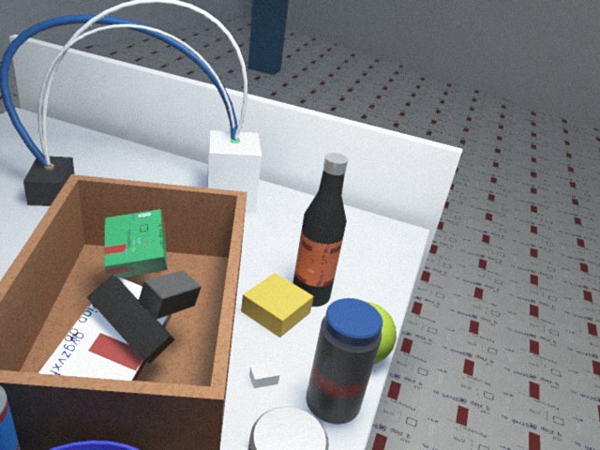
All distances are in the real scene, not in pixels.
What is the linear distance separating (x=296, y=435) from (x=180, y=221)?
15.08 inches

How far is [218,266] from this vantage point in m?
0.855

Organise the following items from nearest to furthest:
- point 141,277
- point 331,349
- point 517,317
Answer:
point 331,349 → point 141,277 → point 517,317

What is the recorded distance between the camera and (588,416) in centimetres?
159.2

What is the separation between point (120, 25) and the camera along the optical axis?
0.835 meters

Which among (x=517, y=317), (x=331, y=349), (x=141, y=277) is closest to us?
(x=331, y=349)

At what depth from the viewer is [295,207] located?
1034mm

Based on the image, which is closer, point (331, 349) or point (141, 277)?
point (331, 349)

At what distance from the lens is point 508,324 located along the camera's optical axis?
6.157 ft

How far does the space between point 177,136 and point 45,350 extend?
1.930ft

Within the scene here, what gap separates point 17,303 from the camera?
61.8 cm

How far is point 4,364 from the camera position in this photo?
598 mm

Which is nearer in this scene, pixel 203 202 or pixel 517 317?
pixel 203 202

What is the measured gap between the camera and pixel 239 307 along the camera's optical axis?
2.589 ft

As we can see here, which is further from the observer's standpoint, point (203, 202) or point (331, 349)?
point (203, 202)

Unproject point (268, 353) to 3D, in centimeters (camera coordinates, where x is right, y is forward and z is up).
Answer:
(-4.2, 72.4, -17.0)

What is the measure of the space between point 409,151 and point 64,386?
2.306ft

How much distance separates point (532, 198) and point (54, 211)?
2.419m

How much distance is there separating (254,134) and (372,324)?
0.516 metres

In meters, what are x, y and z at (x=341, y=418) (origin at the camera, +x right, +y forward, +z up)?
(0.048, 0.637, -0.223)

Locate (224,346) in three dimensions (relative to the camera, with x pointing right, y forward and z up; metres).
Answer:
(-0.078, 0.565, -0.125)

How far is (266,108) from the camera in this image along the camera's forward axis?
1047 millimetres

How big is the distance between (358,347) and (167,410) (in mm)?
202
